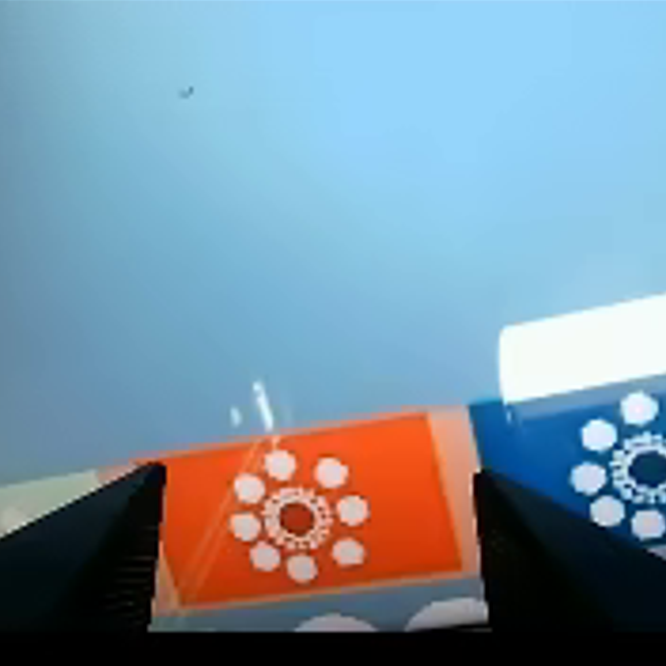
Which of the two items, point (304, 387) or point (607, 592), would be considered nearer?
point (607, 592)

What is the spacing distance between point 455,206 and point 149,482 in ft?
0.716

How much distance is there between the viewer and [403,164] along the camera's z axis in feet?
1.104

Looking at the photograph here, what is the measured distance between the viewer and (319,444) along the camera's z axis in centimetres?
37.5

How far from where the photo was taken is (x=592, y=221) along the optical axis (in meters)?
0.339

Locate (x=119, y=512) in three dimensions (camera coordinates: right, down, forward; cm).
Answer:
(-3.4, 2.9, 13.6)

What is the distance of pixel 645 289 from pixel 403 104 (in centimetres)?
11.7

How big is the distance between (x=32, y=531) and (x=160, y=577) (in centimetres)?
29.3

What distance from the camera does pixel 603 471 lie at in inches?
14.49

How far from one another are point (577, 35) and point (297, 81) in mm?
100

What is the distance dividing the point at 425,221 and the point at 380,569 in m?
0.158

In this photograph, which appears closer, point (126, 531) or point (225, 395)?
point (126, 531)

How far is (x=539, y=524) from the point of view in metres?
0.137

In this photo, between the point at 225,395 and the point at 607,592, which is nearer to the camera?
the point at 607,592

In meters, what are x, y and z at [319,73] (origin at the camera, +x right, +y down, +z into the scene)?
(-0.005, -0.097, 0.328)

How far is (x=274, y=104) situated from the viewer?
1.091 feet

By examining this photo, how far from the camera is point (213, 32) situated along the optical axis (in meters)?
0.326

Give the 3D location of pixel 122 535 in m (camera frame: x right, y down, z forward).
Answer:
(-0.034, 0.033, 0.137)

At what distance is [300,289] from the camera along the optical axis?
1.164 ft

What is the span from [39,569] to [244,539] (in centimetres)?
28.8

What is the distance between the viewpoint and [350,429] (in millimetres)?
372
